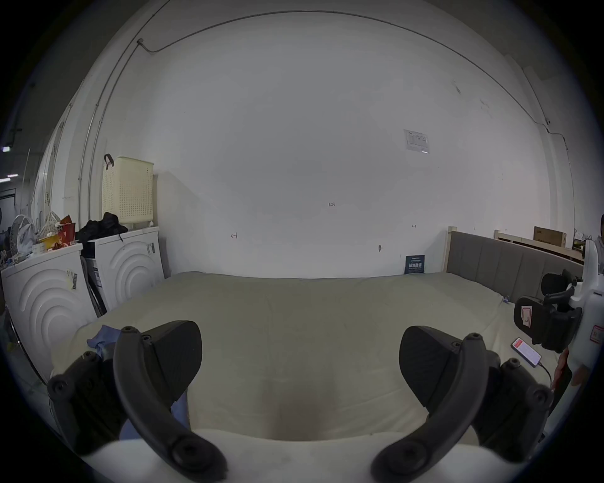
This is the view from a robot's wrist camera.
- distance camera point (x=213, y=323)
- The camera is 58.2 cm from point (x=213, y=323).
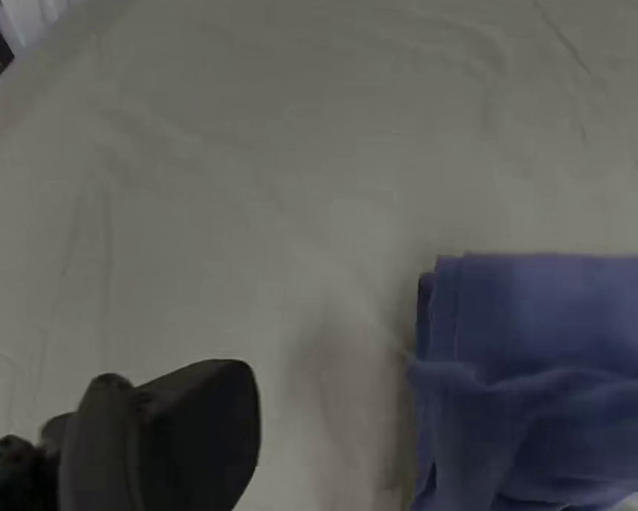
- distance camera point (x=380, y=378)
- The camera is 20.8 cm from point (x=380, y=378).
